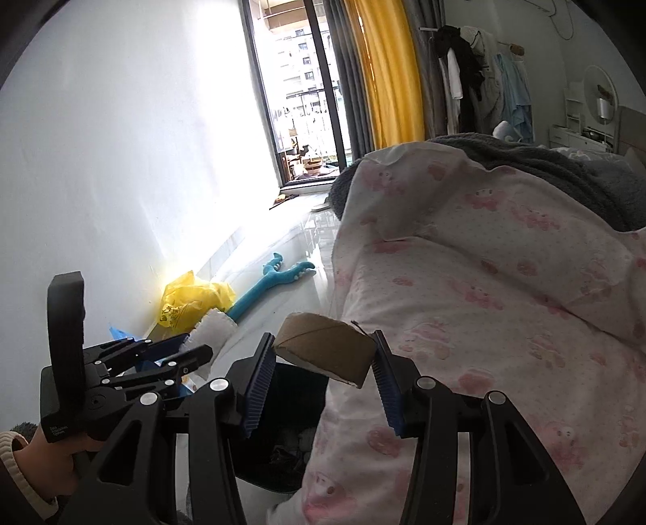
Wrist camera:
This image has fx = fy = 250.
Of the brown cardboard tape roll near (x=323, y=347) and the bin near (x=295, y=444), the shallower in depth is the brown cardboard tape roll.
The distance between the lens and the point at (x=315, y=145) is 2789 mm.
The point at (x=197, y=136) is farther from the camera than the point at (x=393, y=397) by 1046 mm.
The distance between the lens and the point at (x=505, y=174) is 287 mm.
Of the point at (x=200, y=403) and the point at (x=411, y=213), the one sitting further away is the point at (x=411, y=213).
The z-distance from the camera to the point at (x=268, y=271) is 1151 mm.
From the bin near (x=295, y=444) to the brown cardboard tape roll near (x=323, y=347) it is 570 mm.
